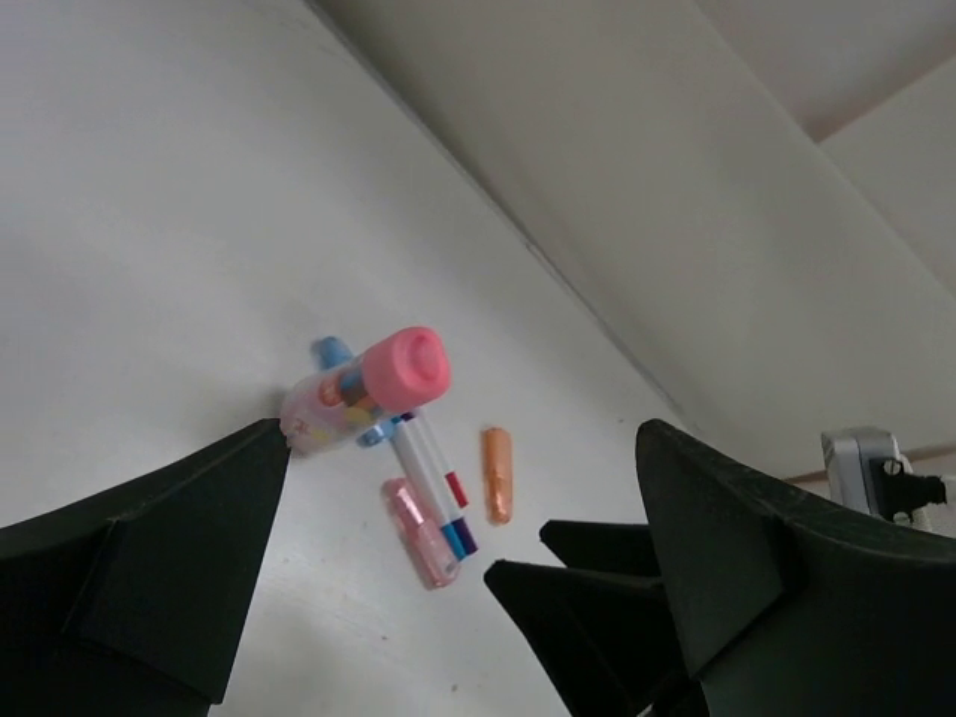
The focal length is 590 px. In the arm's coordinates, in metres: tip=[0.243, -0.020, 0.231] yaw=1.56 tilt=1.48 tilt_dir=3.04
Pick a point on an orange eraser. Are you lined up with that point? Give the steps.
Orange eraser: at (496, 439)
Spot straight below the gripper: (126, 572)
Gap right in the picture ≈ 0.262 m
Gap up in the picture ≈ 0.155 m
Picture right, in the arm's axes = (cos(yaw), sin(yaw)) = (cos(1.56), sin(1.56)) = (0.011, 1.000)
Picture up, in the arm's axes = (-sin(yaw), cos(yaw)) = (-1.000, 0.011)
Move = gap right × picture right + gap up × picture up = 0.262 × (0.011, 1.000) + 0.155 × (-1.000, 0.011) = (-0.152, 0.264) m
Target = tip + move = (0.243, -0.020) + (-0.152, 0.264) = (0.091, 0.244) m
Distance to move = √((-0.152)² + 0.264²) = 0.305 m
Lined up (within 0.02 m)? 0.305 ≥ 0.02, so no
